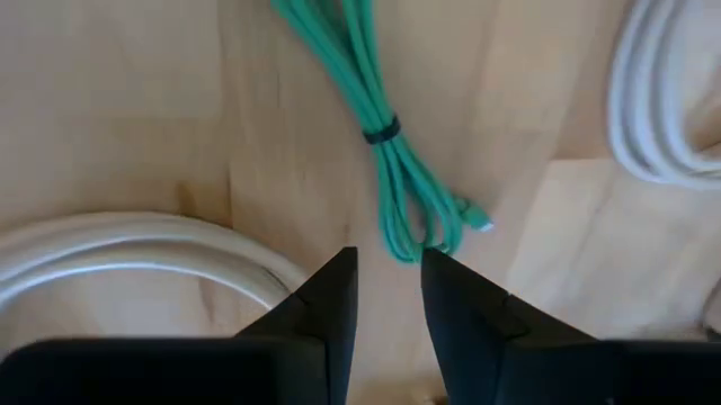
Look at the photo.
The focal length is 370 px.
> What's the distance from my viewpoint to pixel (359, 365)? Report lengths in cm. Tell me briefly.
Pixel (359, 365) lies at roughly 20.1 centimetres from the camera.
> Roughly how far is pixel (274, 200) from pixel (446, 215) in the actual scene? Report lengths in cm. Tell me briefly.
The Euclidean distance from pixel (274, 200) to pixel (446, 215) measures 7.1 centimetres.
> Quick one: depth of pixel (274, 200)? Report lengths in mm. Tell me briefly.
Pixel (274, 200) is at a depth of 141 millimetres.
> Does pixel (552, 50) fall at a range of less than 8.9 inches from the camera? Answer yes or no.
Yes
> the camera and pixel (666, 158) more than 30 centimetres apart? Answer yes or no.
No
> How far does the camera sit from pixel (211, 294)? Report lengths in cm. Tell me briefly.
The estimated depth of pixel (211, 294) from the camera is 15.1 centimetres.
